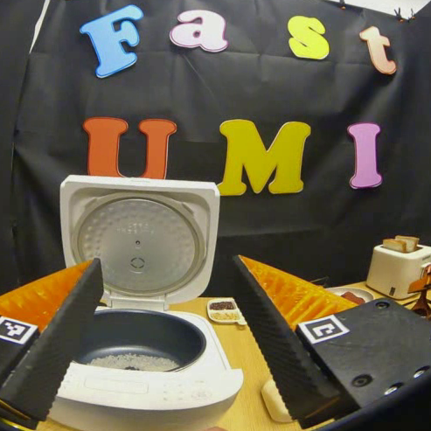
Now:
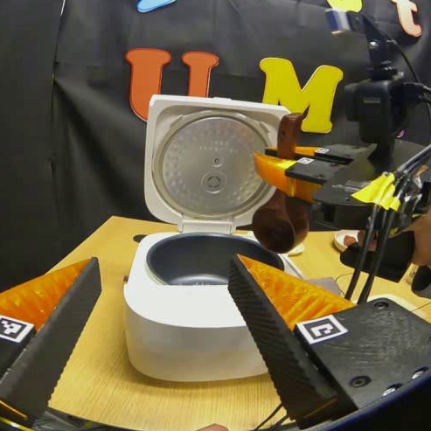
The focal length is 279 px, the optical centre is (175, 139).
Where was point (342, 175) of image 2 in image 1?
moved
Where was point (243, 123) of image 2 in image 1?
[162, 204]
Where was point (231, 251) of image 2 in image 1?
[161, 324]
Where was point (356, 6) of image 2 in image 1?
[323, 51]
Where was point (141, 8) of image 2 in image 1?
[99, 73]
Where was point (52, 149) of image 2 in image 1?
[13, 215]
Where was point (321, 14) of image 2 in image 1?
[284, 65]
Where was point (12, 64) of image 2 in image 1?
out of view
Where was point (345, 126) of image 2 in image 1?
[319, 181]
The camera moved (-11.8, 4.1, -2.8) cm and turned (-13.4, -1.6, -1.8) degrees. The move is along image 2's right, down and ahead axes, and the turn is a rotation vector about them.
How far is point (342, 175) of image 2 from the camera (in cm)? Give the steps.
In image 1: it moved, so can't triangulate
Depth ≈ 21.0 cm
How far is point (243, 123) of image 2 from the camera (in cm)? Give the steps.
In image 1: (162, 204)
Lens distortion: too large to triangulate
Depth ≈ 43.5 cm
